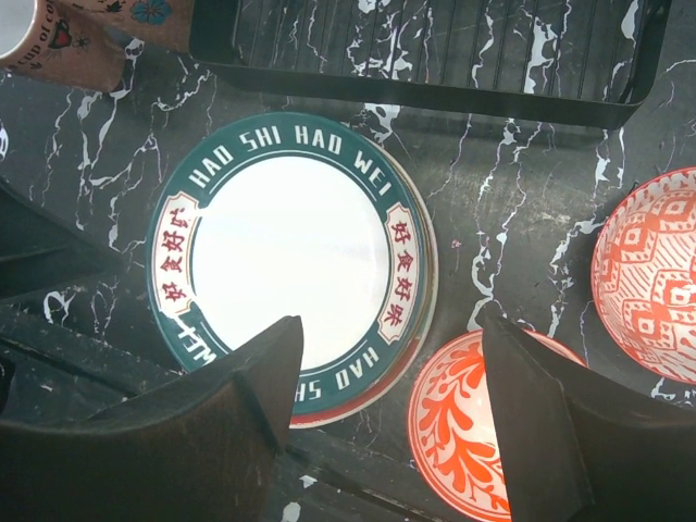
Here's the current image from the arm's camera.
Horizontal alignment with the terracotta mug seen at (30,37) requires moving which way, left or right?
Left.
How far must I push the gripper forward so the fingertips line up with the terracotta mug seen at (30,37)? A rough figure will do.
23 cm.
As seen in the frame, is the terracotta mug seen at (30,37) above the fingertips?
Yes.
